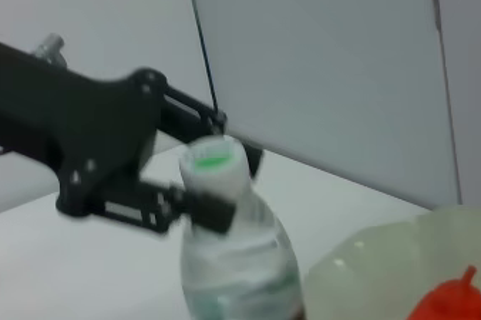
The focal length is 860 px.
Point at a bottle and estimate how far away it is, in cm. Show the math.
Pixel: (239, 275)
Edge pixels: (188, 305), (299, 280)
Apparent size = sqrt((299 - 188)^2 + (305 - 280)^2) = 114 px
True size ≈ 6.3 cm
Depth = focal length * true size / apparent size = 860 * 6.3 / 114 = 47.5 cm
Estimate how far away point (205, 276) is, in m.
0.468
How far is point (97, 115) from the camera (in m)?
0.426
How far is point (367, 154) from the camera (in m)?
0.816
